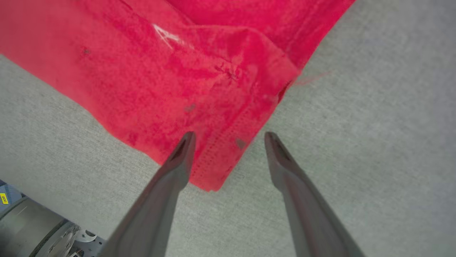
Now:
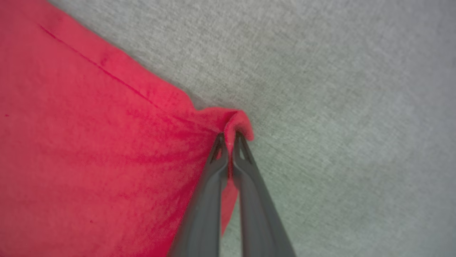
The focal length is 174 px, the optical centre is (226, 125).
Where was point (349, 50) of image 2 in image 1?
out of view
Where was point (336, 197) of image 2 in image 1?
[413, 76]
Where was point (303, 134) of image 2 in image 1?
[384, 9]
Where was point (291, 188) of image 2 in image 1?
[374, 64]
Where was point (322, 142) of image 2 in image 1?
[400, 18]
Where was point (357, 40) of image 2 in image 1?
out of view
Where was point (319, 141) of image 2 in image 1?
[398, 18]
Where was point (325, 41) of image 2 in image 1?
out of view
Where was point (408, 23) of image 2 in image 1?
out of view
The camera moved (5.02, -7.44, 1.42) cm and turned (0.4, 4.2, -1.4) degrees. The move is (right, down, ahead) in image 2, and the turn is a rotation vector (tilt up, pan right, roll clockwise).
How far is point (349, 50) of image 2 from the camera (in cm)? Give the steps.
Same point in image 1: out of view, so can't triangulate
Depth by eye ~ 9.2 cm
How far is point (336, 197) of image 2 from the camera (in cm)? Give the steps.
Same point in image 1: (413, 76)
Lens distortion: too large to triangulate
Depth by eye ~ 10.7 cm
